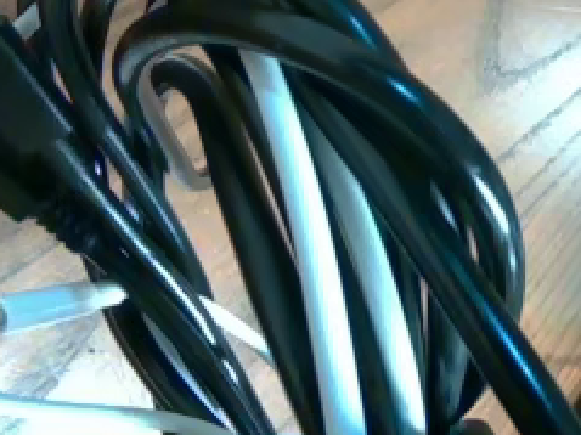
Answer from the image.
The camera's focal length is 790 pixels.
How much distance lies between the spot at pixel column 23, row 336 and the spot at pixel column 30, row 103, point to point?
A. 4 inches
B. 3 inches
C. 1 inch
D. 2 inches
A
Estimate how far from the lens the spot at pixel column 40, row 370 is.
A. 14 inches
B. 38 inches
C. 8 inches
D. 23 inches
C
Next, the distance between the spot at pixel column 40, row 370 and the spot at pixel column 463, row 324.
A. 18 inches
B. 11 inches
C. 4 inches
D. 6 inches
D
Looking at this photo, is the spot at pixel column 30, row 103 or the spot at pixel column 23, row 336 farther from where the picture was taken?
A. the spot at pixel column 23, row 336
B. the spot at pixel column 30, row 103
A
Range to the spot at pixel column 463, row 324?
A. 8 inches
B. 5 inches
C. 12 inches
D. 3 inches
D
